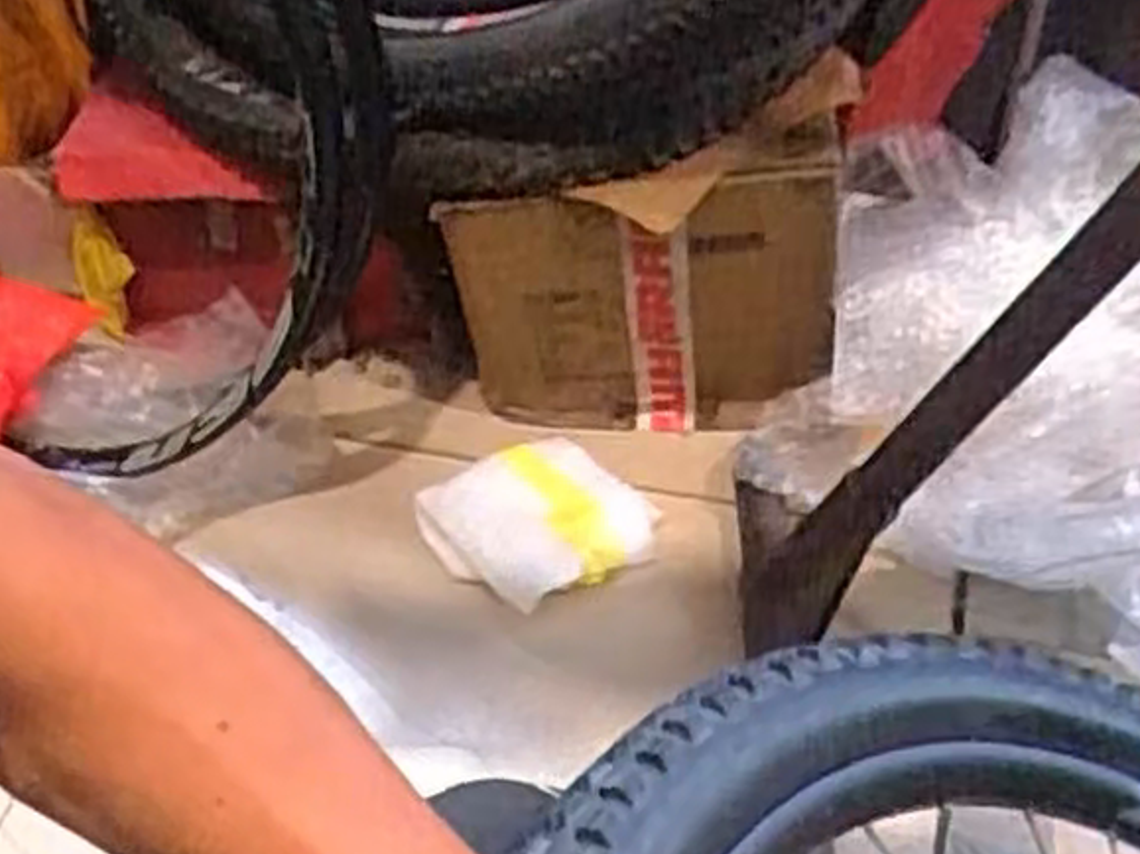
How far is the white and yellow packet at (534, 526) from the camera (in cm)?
111.0
